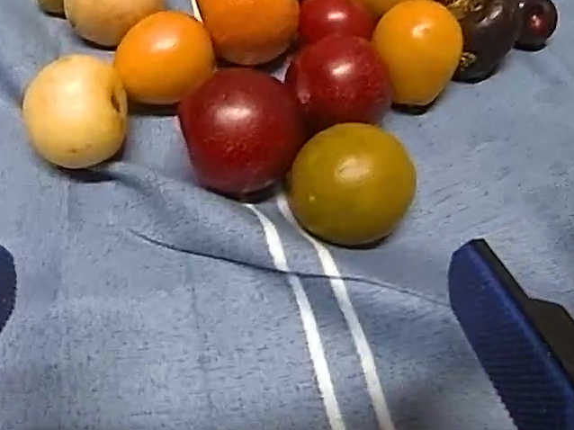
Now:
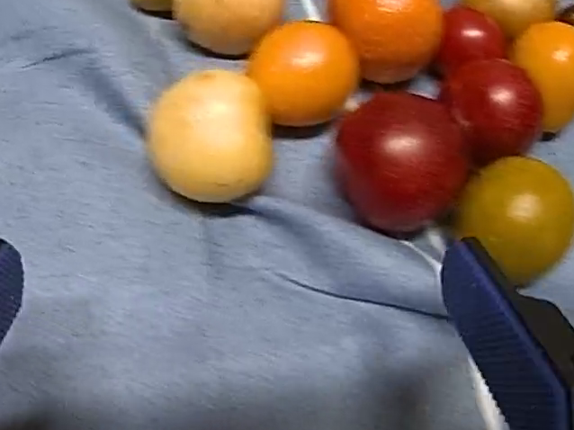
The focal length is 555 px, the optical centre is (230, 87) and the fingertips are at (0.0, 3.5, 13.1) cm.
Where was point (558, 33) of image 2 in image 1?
[420, 10]
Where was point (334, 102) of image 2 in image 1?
[187, 81]
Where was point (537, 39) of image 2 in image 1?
[398, 16]
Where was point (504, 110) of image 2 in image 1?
[341, 81]
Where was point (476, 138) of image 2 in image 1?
[314, 108]
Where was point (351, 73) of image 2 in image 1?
[203, 55]
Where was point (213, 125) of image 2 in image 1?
[67, 101]
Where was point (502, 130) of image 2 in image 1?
[340, 100]
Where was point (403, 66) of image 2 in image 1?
[261, 47]
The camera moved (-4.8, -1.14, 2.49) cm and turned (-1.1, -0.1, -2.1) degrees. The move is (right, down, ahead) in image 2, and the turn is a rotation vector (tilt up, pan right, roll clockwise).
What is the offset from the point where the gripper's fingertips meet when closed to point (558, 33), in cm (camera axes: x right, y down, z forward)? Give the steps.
In image 1: (420, 10)
Lens distortion: too large to triangulate
Depth by eye ≈ 18.2 cm
Right of the camera ≈ 12.4 cm
Down from the camera ≈ -2.0 cm
From the fingertips = (right, down, depth) − fingertips = (12.4, -2.0, 18.2) − (0.0, 3.5, 13.1) = (12.4, -5.5, 5.1) cm
Between the fingers? no
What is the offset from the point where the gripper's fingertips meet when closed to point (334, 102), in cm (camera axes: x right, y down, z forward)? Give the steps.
In image 1: (187, 81)
Lens distortion: small
Corrected for the turn = (187, 81) rotated by (1.1, 0.1, 2.1) degrees = (188, 69)
Shift in x = 188 − 334 = -146 px
Pixels from centre = 188 − 230 = -42 px
Depth = (focal length × move right − pixels from centre × move ahead) ÷ shift = (555 × (-4.8) − (-42) × 2.49) ÷ (-146) = (-2664 − (-104.58)) ÷ (-146) = -2559.42 ÷ (-146) = 17.5 cm
Right of the camera = (x − centre x) × depth ÷ focal length = (334 − 230) × 17.5 ÷ 555 = 3.3 cm
Down from the camera = (y − centre y) × depth ÷ focal length = (102 − 87) × 17.5 ÷ 555 = 0.5 cm
From the fingertips = (right, down, depth) − fingertips = (3.3, 0.5, 17.5) − (0.0, 3.5, 13.1) = (3.3, -3.0, 4.4) cm
Between the fingers? no
